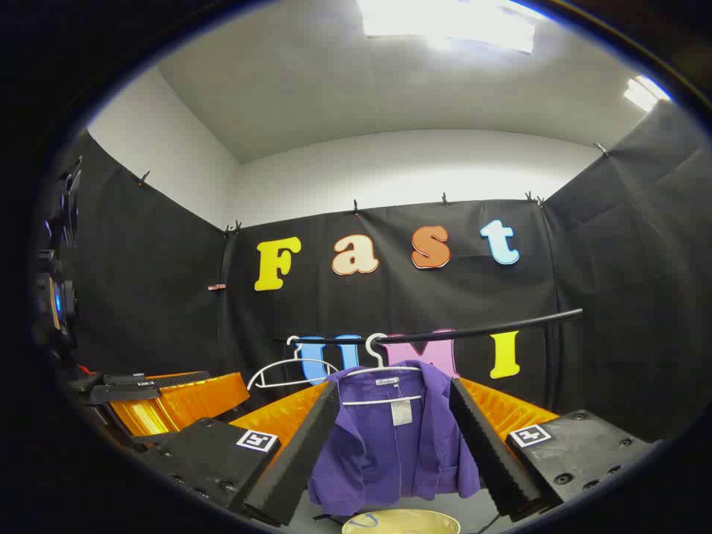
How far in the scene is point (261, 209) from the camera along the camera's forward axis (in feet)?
5.508

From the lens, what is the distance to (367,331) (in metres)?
0.984

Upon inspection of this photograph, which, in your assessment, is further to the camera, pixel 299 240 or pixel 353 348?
pixel 299 240

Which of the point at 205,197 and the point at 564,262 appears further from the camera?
the point at 205,197

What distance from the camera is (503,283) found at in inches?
37.47

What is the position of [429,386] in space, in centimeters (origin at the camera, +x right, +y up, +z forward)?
(15.1, -29.8, 44.0)

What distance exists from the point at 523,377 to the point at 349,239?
1132mm

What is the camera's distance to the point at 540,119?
1440mm

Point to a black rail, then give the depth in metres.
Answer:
[490, 328], 0.322 metres

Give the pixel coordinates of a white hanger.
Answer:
(382, 368)

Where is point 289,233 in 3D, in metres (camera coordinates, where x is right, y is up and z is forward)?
(-0.357, 0.203, 1.224)

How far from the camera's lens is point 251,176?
186.1cm

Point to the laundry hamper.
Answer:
[402, 521]

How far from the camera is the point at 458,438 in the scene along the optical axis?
0.346m

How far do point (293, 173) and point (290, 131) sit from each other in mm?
513

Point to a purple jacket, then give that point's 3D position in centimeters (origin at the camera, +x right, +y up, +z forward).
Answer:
[394, 449], at (7.3, -49.9, 40.8)

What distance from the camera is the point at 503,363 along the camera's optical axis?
32.20 inches

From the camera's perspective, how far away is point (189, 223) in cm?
108.9

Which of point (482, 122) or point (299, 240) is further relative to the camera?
point (482, 122)

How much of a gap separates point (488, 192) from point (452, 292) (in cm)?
102.3

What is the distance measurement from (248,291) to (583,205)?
180.6 centimetres
